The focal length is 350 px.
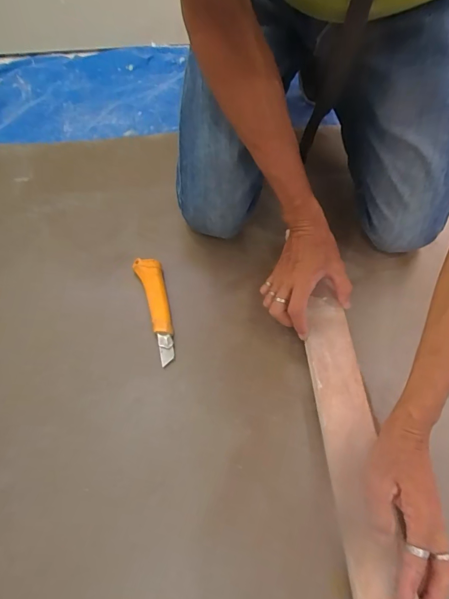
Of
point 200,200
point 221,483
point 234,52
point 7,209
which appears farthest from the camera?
point 7,209

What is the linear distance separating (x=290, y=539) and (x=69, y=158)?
28.32 inches

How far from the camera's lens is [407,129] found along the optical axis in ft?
1.428

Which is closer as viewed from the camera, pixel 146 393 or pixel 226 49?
pixel 226 49

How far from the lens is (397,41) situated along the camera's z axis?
39.1cm

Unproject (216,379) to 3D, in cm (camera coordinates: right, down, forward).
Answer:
(-1.1, 10.5, 45.2)

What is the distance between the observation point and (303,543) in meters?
0.360

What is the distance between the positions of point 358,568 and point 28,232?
2.020 ft

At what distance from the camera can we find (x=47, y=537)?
36.7 centimetres

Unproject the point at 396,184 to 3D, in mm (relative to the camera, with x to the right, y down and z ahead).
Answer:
(233, -155, 470)

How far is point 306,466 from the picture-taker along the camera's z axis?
394mm

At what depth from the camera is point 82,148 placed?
0.702 m

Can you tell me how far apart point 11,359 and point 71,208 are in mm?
274

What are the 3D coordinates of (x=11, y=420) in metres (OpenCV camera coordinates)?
(-0.267, 0.152, 0.434)

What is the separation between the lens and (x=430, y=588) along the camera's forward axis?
32.1 centimetres

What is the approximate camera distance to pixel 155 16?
1007mm

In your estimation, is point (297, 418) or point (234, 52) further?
point (297, 418)

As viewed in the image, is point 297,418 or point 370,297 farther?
point 370,297

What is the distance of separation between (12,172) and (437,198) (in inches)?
28.81

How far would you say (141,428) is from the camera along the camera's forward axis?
0.424m

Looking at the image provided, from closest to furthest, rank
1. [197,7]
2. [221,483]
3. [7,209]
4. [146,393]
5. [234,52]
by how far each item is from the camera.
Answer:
[197,7] < [234,52] < [221,483] < [146,393] < [7,209]

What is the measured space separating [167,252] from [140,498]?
0.342 meters

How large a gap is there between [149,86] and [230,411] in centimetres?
77.4
